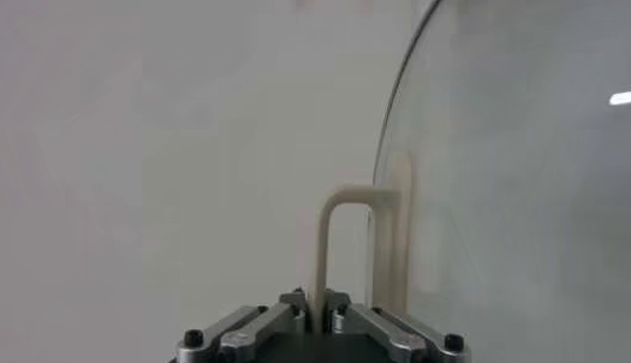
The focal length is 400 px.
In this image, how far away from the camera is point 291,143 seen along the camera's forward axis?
621 mm

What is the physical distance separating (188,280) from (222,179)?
17.3 cm

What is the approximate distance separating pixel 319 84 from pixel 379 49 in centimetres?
10.6

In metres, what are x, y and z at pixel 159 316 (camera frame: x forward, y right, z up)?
(0.622, -0.255, -0.220)

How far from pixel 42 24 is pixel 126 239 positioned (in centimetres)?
35.9

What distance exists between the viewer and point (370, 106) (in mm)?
623

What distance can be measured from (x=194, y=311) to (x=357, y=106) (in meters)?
0.419

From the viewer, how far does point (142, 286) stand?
0.620m

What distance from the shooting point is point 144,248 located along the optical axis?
0.618 m

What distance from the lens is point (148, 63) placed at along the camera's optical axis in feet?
1.999

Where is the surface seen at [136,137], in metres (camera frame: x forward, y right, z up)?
(0.612, -0.283, 0.069)

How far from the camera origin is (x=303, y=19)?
2.021 ft

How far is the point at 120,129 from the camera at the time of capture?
24.05 inches

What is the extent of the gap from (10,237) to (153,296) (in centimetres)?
25.1

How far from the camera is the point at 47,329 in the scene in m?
0.617

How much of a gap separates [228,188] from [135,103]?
197 mm

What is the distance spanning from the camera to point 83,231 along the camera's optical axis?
61.3 cm

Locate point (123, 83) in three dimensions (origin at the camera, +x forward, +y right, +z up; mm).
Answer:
(609, -301, 153)
